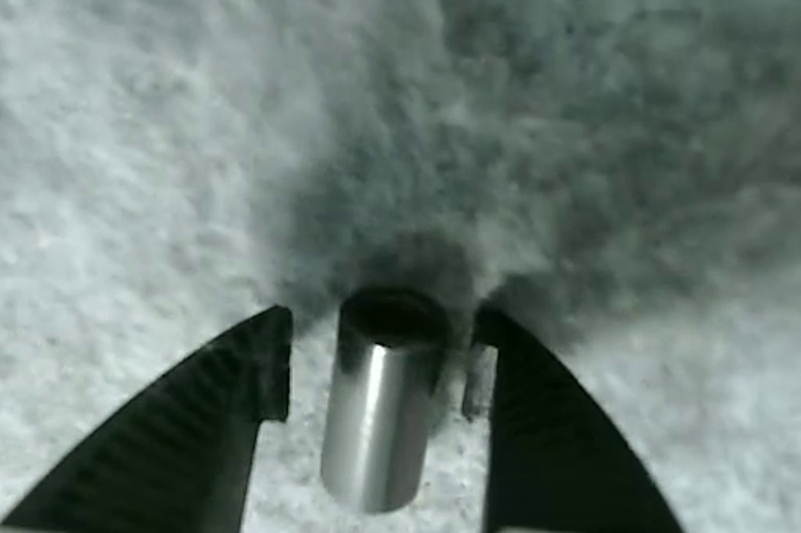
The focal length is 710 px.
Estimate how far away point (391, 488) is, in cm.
11.8
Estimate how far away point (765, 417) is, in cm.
12.1
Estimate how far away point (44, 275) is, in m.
0.126
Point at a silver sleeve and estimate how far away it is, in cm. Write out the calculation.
Pixel: (386, 411)
Edges: (365, 511), (398, 292)
Apparent size = sqrt((398 - 365)^2 + (511 - 292)^2) = 221 px
True size ≈ 3.7 cm
Distance from the camera = focal length * true size / apparent size = 710 * 3.7 / 221 = 11.9 cm
